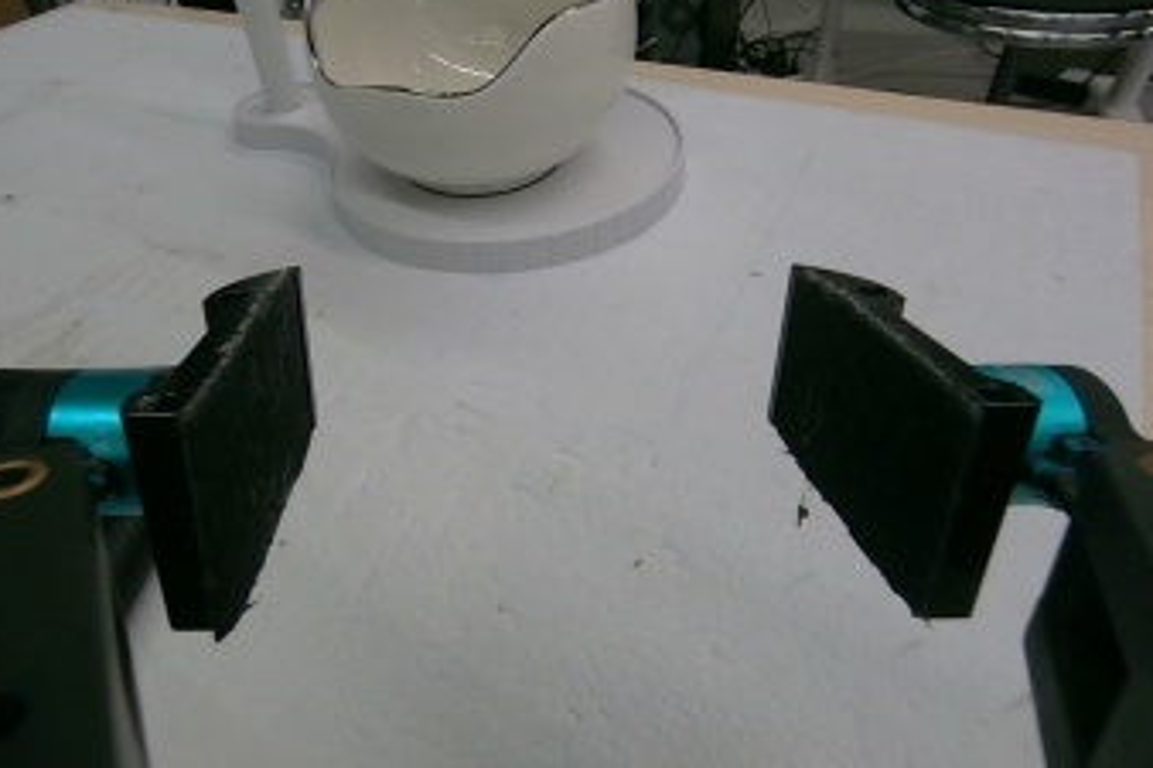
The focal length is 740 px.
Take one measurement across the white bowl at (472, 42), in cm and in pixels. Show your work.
Physical size ~ 12.2 cm
Edges: (315, 71), (625, 71)
Size in pixels = 625 - 315 = 310 px
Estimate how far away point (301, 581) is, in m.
0.203
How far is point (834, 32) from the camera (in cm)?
161.0
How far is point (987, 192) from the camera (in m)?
0.311
